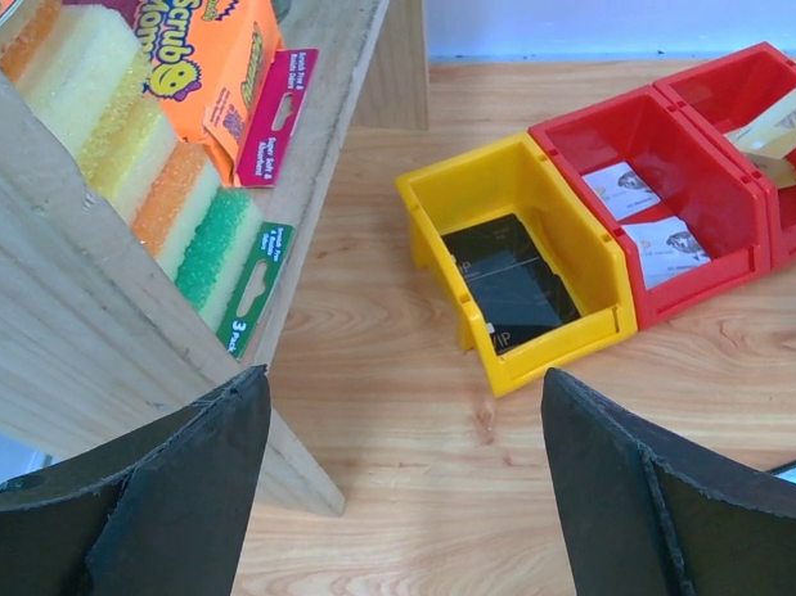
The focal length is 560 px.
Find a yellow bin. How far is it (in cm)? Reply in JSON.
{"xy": [500, 180], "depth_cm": 47.1}
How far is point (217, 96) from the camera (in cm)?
23.1
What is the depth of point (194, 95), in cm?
22.9
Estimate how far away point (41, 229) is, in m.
0.111
